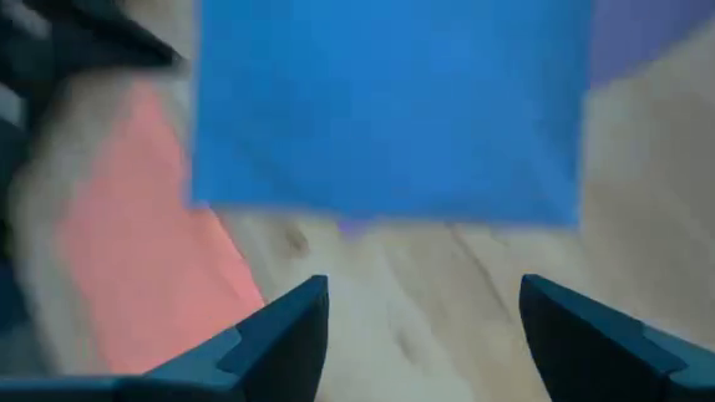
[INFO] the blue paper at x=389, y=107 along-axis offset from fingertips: 0.158 meters
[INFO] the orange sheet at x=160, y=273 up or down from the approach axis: down
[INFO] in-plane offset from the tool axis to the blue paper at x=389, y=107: left 0.013 meters, then up 0.037 meters
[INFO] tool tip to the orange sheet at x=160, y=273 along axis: 0.223 meters
